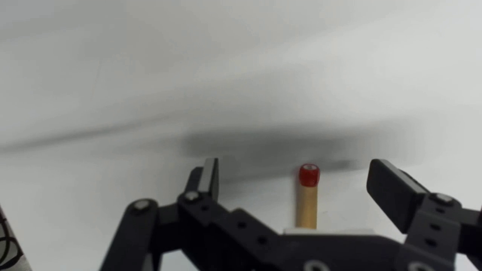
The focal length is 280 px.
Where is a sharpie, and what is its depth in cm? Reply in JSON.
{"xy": [307, 203], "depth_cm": 18.8}
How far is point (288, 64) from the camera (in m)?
0.167
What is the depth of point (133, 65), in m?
0.170
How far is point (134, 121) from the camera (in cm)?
18.1
